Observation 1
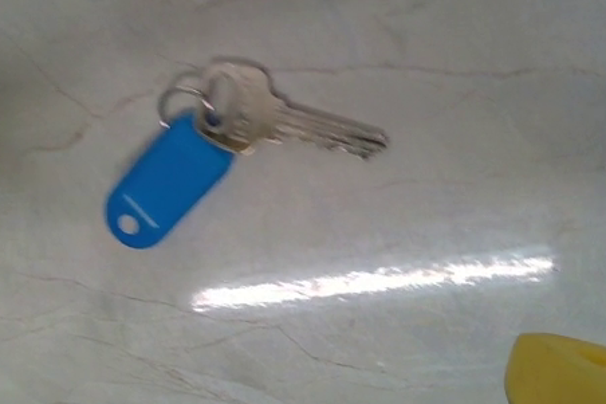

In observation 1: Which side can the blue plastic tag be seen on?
left

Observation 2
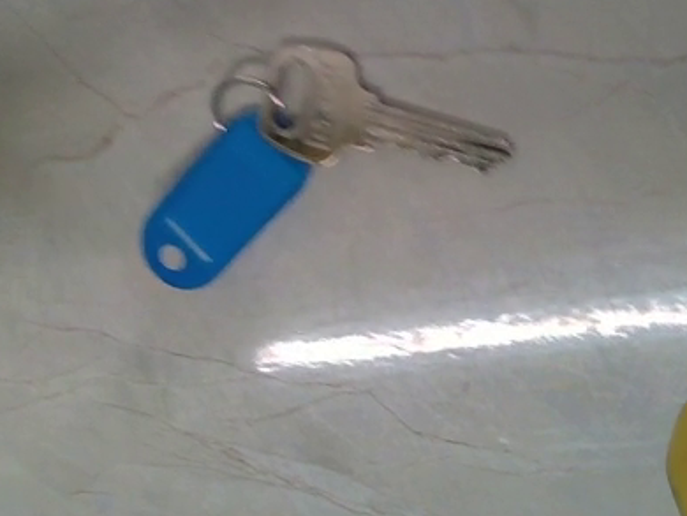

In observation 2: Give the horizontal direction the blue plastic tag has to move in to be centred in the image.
right

